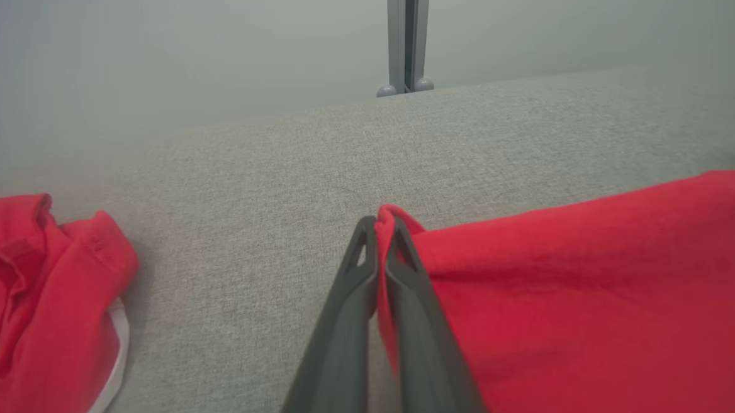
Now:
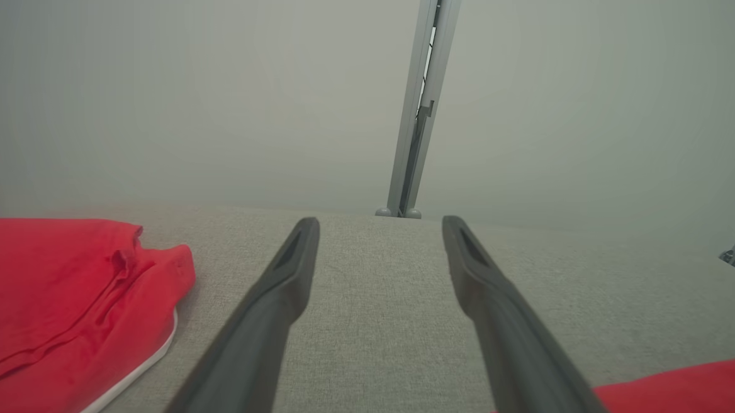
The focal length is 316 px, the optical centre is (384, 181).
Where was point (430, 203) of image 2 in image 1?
[439, 69]
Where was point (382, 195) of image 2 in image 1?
[382, 71]
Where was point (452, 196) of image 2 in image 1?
[467, 52]
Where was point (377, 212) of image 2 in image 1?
[379, 93]
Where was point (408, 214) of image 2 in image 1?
[417, 86]
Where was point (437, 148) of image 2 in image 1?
out of view
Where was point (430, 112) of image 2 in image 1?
out of view
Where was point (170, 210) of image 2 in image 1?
[106, 152]
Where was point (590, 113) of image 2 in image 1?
out of view
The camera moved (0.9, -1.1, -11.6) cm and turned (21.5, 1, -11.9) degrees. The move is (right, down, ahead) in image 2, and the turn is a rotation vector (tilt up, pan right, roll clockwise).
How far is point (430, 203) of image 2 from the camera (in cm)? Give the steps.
Match in image 1: (439, 69)
Lens distortion: small
Without the rotation = (439, 69) rotated by (-21.5, -1, 11.9) degrees = (439, 204)
Disparity in x = 439 - 430 = 9 px, too small to triangulate
Estimated depth ≈ 76.8 cm
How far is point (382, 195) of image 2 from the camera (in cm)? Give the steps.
Match in image 1: (382, 71)
Lens distortion: small
Without the rotation = (382, 71) rotated by (-21.5, -1, 11.9) degrees = (386, 194)
Disparity in x = 386 - 382 = 4 px, too small to triangulate
Estimated depth ≈ 73.7 cm
